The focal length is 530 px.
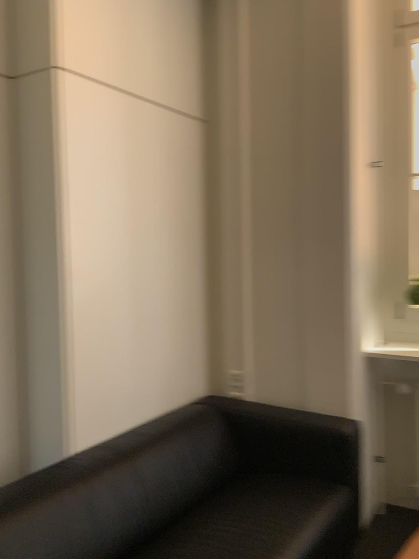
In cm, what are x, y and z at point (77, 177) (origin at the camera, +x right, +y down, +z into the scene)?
(-53, -41, 211)

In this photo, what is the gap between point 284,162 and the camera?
107 inches

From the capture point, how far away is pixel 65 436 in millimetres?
2111

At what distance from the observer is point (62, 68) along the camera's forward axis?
203 centimetres

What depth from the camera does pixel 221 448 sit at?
2522 mm

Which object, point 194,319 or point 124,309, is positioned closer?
point 124,309

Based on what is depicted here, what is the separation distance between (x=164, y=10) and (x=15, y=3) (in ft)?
2.49

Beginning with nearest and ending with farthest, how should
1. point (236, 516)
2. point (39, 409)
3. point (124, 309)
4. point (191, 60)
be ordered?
point (236, 516), point (39, 409), point (124, 309), point (191, 60)

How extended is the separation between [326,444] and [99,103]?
1.76m

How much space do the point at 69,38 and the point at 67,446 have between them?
1.60 metres

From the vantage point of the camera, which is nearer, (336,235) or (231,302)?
(336,235)

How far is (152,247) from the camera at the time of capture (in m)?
2.52

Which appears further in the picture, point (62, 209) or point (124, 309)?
point (124, 309)

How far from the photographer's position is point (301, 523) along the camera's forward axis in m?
1.94

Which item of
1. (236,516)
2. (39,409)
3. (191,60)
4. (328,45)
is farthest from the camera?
(191,60)

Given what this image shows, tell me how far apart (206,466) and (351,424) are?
667mm

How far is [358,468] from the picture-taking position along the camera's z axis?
2.39 meters

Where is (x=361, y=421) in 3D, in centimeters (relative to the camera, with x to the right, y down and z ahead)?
(75, 70, 262)

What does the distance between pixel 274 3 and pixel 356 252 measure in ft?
4.41

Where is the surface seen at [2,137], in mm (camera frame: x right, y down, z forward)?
(-819, -561, 2098)

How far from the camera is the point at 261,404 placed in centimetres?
267

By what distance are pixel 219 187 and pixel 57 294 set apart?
118 cm

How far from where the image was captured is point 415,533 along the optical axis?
6.38ft
